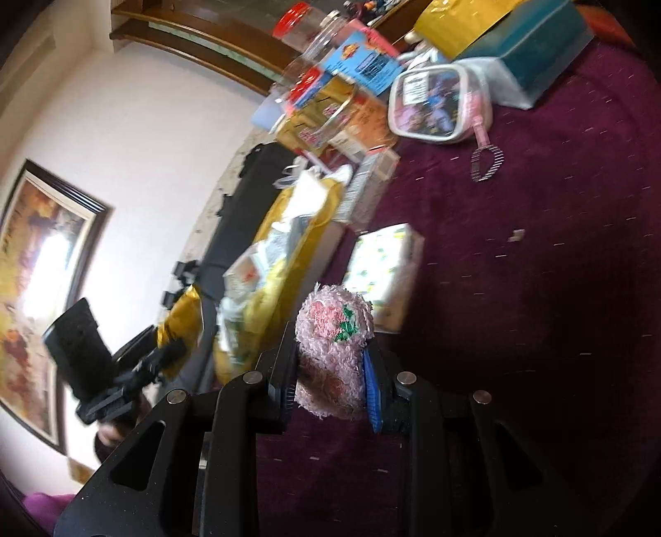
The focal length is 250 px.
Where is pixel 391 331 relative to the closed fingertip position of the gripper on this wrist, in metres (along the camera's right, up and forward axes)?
(0.040, -0.003, 0.027)

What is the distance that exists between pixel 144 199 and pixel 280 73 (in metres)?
1.060

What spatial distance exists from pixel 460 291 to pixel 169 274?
1489mm

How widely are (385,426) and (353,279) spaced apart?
12.9 cm

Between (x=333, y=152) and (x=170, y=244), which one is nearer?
(x=333, y=152)

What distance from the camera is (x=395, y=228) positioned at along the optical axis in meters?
0.170

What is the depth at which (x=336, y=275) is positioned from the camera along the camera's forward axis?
25.0cm

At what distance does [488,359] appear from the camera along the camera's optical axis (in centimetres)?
9.9

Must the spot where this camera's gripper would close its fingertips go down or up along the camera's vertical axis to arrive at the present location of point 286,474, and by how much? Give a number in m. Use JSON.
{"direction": "down", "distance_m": 0.144}

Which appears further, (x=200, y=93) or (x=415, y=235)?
(x=200, y=93)

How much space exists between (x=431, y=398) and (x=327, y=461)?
0.132m

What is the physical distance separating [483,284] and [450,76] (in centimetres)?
15.4

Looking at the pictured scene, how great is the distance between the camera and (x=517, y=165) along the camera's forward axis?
0.396 feet

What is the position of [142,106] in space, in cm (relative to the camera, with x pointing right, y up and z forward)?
(-121.5, 107.1, 106.8)

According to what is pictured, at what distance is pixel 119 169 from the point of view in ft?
3.466

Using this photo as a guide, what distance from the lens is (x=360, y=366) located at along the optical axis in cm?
9.1

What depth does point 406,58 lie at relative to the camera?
28.7 cm

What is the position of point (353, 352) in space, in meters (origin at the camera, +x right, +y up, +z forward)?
(0.010, -0.031, 0.093)

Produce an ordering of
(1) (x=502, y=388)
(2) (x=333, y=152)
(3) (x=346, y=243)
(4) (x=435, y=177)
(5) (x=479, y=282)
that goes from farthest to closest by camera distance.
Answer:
(2) (x=333, y=152) > (3) (x=346, y=243) > (4) (x=435, y=177) > (5) (x=479, y=282) > (1) (x=502, y=388)

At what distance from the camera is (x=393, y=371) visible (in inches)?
3.16

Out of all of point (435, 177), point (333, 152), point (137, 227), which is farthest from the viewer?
point (137, 227)

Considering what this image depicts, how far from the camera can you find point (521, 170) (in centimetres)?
11.7

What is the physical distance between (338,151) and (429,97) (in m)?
0.219

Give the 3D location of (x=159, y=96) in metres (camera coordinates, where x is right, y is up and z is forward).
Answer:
(-1.126, 1.159, 1.120)

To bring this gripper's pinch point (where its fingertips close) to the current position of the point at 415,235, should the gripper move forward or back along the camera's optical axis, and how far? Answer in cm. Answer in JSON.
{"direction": "forward", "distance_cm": 3.9}

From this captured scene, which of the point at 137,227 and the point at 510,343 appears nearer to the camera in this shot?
the point at 510,343

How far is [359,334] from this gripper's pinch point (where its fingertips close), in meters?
0.036
